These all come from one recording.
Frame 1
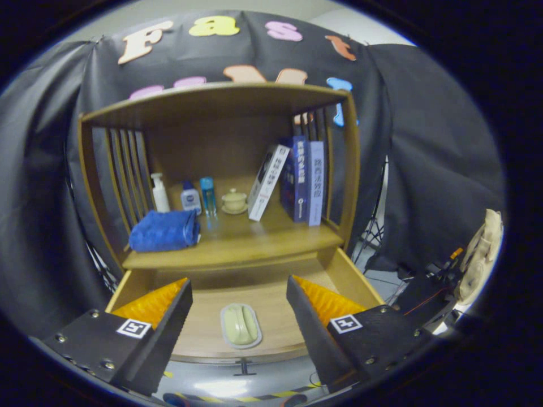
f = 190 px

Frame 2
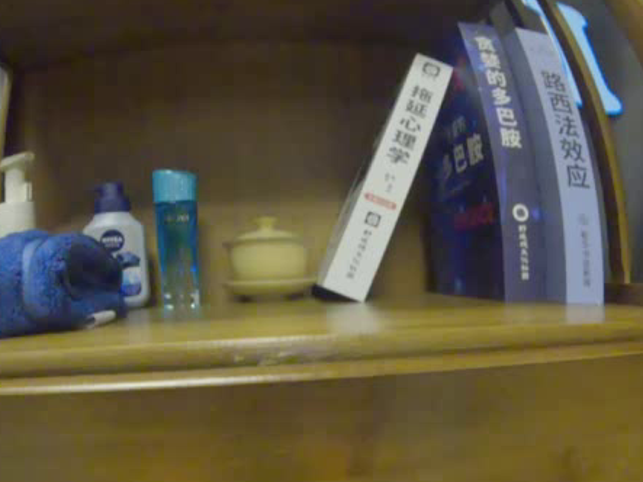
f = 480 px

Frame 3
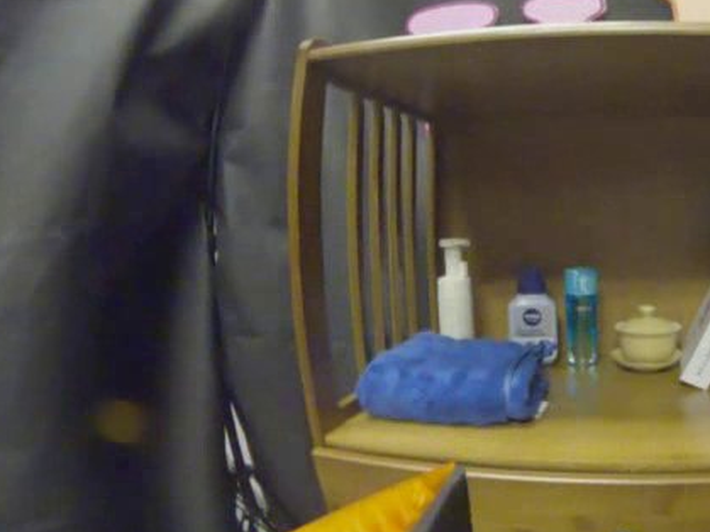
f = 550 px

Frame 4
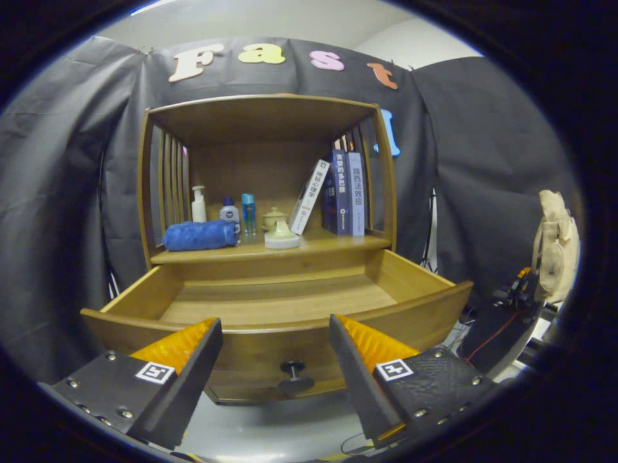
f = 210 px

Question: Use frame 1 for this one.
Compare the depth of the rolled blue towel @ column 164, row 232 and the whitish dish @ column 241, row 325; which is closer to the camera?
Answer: the whitish dish

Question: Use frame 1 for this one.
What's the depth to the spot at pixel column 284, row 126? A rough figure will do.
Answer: around 64 centimeters

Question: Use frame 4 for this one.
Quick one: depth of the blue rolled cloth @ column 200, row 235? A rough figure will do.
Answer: around 41 centimeters

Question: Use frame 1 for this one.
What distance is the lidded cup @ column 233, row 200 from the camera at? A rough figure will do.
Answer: around 57 centimeters

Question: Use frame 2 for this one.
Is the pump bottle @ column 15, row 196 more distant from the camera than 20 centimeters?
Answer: yes

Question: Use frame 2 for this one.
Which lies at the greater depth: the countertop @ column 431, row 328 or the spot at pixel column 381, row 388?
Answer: the countertop @ column 431, row 328

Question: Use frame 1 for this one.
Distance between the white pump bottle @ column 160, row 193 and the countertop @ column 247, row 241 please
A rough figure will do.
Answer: around 33 centimeters

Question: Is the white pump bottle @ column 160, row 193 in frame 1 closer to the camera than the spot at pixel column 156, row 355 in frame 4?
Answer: no

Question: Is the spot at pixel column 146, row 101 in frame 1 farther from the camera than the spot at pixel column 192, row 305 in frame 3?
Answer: no

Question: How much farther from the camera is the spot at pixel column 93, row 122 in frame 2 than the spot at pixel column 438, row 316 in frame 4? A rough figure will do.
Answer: 27 centimeters

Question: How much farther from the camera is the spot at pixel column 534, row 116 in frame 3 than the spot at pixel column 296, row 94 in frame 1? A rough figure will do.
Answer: 35 centimeters

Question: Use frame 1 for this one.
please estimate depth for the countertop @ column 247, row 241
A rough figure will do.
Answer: around 44 centimeters

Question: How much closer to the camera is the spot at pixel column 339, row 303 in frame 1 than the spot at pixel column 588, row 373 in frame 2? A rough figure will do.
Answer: 6 centimeters

